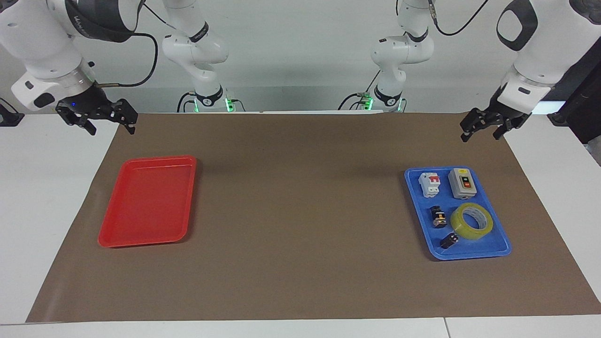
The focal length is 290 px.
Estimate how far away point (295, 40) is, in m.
1.63
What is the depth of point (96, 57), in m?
1.67
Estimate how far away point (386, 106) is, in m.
1.33
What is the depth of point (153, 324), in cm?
76.8
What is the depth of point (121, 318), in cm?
77.4
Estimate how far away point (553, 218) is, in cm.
98.2
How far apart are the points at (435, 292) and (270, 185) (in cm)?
61.2
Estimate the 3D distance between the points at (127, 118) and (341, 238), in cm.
67.8
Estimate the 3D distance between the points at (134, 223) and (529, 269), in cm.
124.5
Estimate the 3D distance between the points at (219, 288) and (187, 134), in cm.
63.3
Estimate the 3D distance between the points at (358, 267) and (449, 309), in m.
0.27
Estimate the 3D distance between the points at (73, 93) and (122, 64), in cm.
139.3
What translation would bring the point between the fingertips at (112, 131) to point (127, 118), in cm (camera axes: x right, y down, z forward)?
7.0, -2.2, -5.7
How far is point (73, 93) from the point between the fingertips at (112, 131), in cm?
18.0
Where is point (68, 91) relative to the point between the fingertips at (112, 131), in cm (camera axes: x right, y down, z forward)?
3.3, -5.0, -17.8
